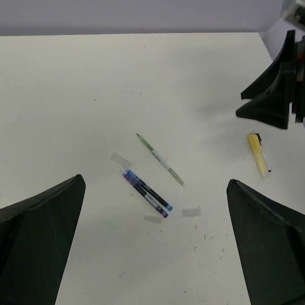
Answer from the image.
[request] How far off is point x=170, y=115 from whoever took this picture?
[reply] Around 21.6 inches
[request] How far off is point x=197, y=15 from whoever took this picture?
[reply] Around 23.7 inches
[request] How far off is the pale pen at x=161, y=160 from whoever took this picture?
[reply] Around 19.9 inches
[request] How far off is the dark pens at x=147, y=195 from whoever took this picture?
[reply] Around 18.3 inches
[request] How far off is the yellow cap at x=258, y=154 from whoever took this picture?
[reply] Around 24.1 inches
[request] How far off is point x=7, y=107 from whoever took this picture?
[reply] Around 16.5 inches
